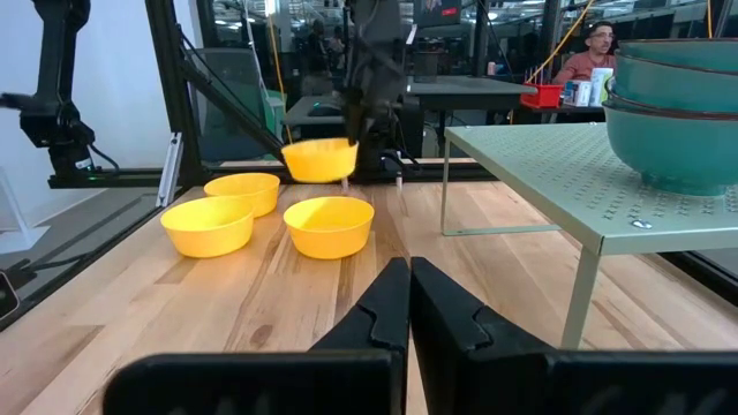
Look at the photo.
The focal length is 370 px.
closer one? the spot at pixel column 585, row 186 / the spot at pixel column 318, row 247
spot at pixel column 585, row 186

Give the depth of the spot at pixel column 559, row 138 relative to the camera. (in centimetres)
40.8

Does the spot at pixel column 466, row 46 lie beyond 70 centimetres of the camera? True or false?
True.

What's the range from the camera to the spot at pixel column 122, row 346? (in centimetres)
33.4

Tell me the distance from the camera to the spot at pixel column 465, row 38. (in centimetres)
145.9

